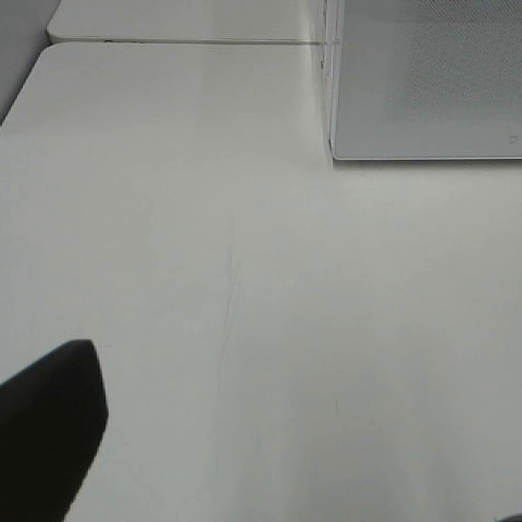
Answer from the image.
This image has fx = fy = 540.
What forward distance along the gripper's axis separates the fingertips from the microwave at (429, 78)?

It's 0.395 m.

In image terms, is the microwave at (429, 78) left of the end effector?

No

